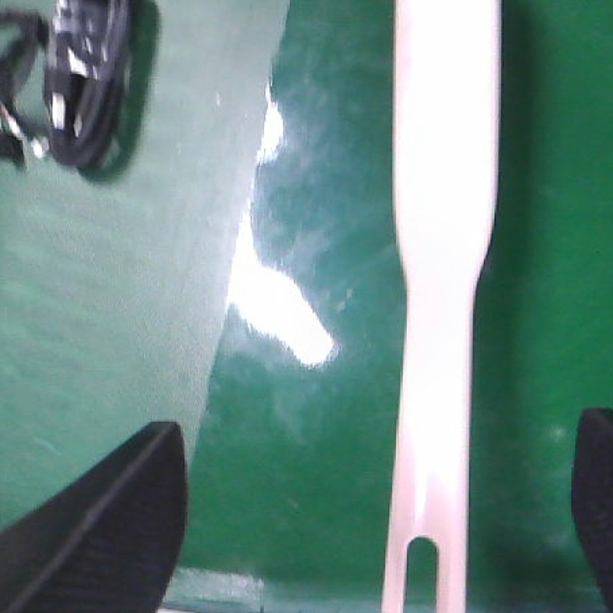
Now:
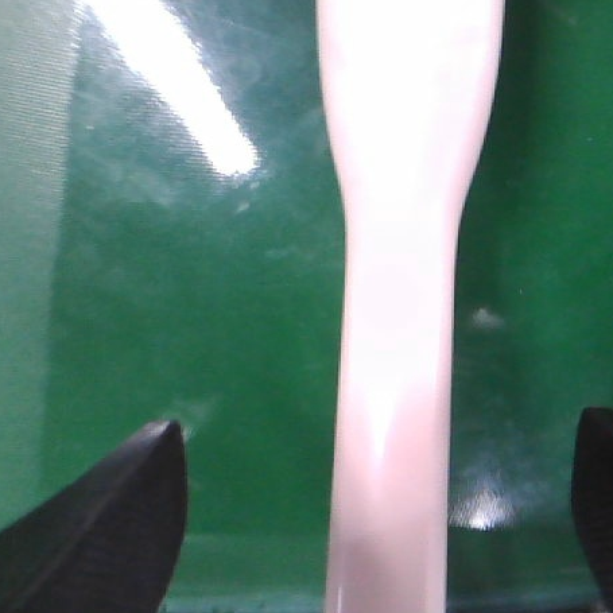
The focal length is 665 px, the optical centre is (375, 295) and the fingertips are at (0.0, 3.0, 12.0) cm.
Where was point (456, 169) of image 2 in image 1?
[473, 256]
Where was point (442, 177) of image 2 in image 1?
[463, 262]
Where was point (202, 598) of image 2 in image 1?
[291, 603]
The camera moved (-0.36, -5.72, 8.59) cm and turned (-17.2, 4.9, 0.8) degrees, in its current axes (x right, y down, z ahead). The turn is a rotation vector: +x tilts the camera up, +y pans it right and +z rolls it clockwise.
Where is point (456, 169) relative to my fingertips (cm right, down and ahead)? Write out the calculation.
Match in image 1: (473, 256)
Lens distortion: small
Without the rotation = (473, 256) rotated by (17.2, -4.9, -0.8) degrees = (418, 46)
Parallax in y = 46 − 169 = -123 px
Pixels from centre = 46 − 295 = -249 px
Depth = (focal length × move down − pixels from centre × move ahead) ÷ parallax = (665 × (-5.72) − (-249) × 8.59) ÷ (-123) = (-3803.8 − (-2138.91)) ÷ (-123) = -1664.89 ÷ (-123) = 13.5 cm
Right of the camera = (x − centre x) × depth ÷ focal length = (456 − 375) × 13.5 ÷ 665 = 1.6 cm
Down from the camera = (y − centre y) × depth ÷ focal length = (169 − 295) × 13.5 ÷ 665 = -2.6 cm
Offset = (right, down, depth) − fingertips = (1.6, -2.6, 13.5) − (0.0, 3.0, 12.0) = (1.6, -5.6, 1.5) cm
If I closed now, would that point be between the fingertips? no
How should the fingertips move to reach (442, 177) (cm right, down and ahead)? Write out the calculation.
Match in image 1: (463, 262)
Lens distortion: small
Without the rotation = (463, 262) rotated by (17.2, -4.9, -0.8) degrees = (407, 52)
Parallax in y = 52 − 177 = -125 px
Pixels from centre = 52 − 295 = -243 px
Depth = (focal length × move down − pixels from centre × move ahead) ÷ parallax = (665 × (-5.72) − (-243) × 8.59) ÷ (-125) = (-3803.8 − (-2087.37)) ÷ (-125) = -1716.43 ÷ (-125) = 13.7 cm
Right of the camera = (x − centre x) × depth ÷ focal length = (442 − 375) × 13.7 ÷ 665 = 1.4 cm
Down from the camera = (y − centre y) × depth ÷ focal length = (177 − 295) × 13.7 ÷ 665 = -2.4 cm
Offset = (right, down, depth) − fingertips = (1.4, -2.4, 13.7) − (0.0, 3.0, 12.0) = (1.4, -5.4, 1.7) cm
If I closed now, would that point be between the fingertips? no
